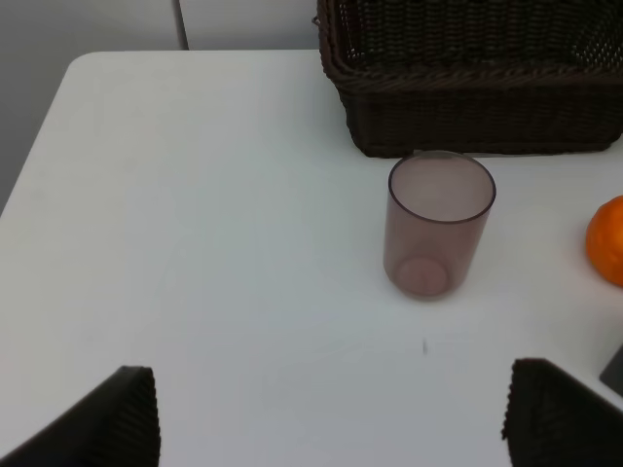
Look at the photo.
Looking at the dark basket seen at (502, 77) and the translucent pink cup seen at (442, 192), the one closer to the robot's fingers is the translucent pink cup.
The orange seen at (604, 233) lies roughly 37.4 cm from the fingertips.
